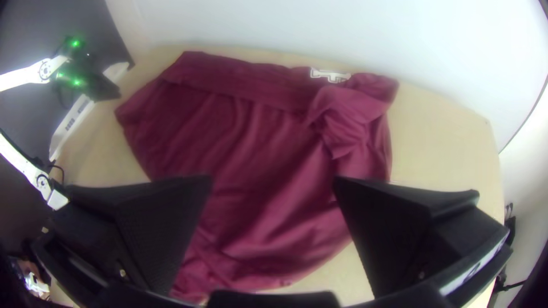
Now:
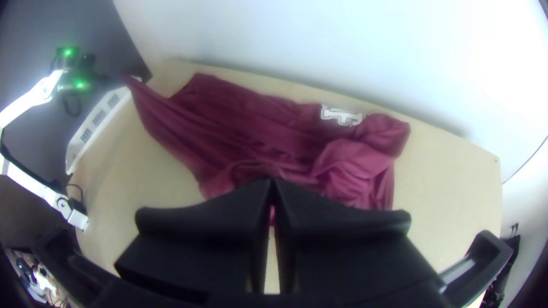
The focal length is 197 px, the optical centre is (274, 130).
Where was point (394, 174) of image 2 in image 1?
[388, 126]
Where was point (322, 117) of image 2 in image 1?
[311, 76]
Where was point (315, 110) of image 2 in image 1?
[305, 72]
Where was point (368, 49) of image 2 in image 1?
[352, 21]
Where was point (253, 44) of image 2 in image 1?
[241, 24]
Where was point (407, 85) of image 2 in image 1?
[391, 55]
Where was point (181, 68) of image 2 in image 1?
[169, 50]
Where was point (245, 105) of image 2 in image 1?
[235, 71]
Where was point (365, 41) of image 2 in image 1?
[349, 14]
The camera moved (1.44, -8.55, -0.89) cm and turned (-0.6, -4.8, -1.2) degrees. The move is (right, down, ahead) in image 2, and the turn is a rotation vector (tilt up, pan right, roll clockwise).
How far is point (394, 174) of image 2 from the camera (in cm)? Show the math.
Match in image 1: (388, 126)
Lens distortion: too large to triangulate
Depth by eye ≈ 29.4 cm
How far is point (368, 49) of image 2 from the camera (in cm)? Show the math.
Match in image 1: (352, 21)
Lens distortion: too large to triangulate
Depth by eye ≈ 41.5 cm
